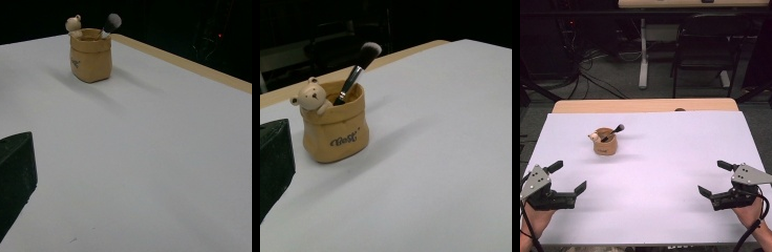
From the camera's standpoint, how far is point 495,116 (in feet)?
1.148

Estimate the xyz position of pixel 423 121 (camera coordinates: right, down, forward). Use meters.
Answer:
(0.057, -0.007, 0.349)

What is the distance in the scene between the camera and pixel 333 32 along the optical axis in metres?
1.733

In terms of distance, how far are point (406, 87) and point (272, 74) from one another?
1.744 metres

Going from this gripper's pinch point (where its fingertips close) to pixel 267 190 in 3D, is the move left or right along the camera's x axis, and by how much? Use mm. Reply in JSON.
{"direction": "left", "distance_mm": 51}

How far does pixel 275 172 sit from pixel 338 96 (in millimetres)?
206

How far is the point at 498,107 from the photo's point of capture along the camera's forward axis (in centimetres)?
37.1

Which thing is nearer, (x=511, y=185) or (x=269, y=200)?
(x=269, y=200)

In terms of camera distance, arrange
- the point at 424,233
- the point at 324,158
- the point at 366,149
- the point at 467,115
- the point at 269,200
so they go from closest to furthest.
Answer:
the point at 269,200
the point at 424,233
the point at 324,158
the point at 366,149
the point at 467,115

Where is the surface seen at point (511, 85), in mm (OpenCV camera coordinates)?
(241, -78, 432)

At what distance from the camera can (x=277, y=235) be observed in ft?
0.691

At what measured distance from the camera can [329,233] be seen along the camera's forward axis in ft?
0.689

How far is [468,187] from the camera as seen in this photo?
0.806 ft

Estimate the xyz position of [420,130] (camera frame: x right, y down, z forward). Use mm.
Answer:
(49, 7, 330)

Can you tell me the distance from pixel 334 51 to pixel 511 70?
1.061 meters

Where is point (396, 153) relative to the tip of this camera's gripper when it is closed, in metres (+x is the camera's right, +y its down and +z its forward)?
(0.003, 0.034, 0.182)

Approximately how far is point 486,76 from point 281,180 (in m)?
0.472

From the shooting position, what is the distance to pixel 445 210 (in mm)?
225

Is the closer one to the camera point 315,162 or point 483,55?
point 315,162

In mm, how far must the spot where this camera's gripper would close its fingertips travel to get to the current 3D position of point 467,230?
148

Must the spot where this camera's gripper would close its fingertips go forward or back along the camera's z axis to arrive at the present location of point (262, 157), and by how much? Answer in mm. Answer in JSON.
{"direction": "back", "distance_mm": 38}

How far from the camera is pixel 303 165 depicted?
0.927ft

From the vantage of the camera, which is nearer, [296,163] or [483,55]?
[296,163]

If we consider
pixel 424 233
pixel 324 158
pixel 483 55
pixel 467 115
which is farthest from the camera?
pixel 483 55

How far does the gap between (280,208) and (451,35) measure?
4.468 feet

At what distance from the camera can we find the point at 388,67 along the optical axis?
0.525 meters

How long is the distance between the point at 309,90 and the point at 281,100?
0.268 metres
